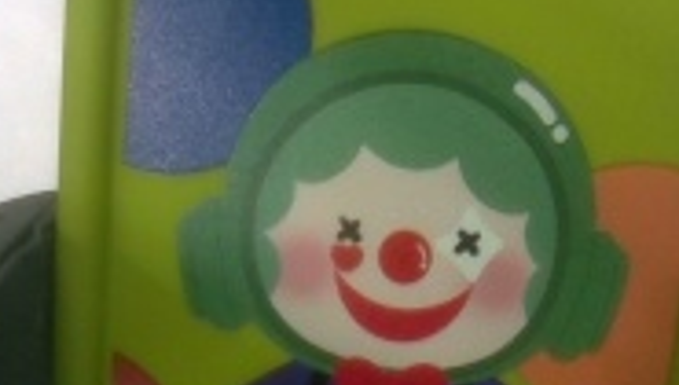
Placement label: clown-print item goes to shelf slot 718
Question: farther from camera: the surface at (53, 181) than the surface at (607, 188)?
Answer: yes

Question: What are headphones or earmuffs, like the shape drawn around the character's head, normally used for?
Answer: They are worn over the ears, either to listen to sound or to keep the ears warm or protected.

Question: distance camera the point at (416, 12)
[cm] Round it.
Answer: about 8 centimeters

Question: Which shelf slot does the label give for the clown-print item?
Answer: Shelf slot 718

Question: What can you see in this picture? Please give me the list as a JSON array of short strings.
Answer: ["lime-green surface", "cartoon clown face", "blue printed shape", "orange printed shape", "dark object at the left edge"]

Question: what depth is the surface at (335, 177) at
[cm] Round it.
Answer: about 8 centimeters

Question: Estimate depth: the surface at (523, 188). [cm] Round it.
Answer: about 8 centimeters

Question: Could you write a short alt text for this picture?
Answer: A slightly blurry close-up of a smiling cartoon clown printed on a lime-green surface.

